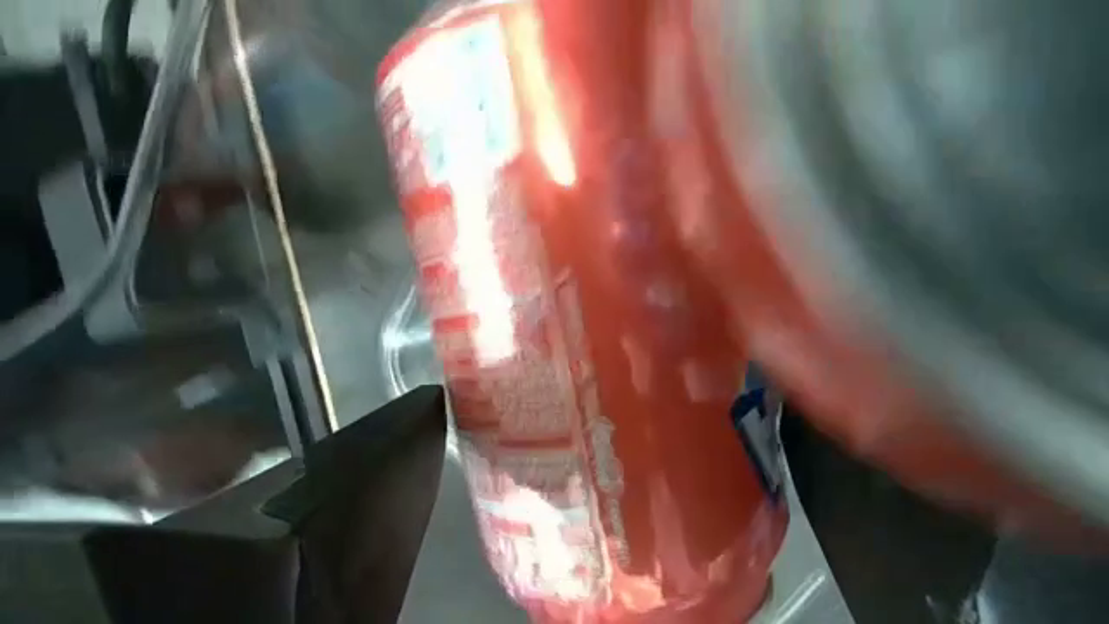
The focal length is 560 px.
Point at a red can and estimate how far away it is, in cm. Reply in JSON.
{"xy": [633, 517], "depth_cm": 8.0}
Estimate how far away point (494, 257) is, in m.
0.078
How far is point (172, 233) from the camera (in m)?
0.170
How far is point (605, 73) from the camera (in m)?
0.071
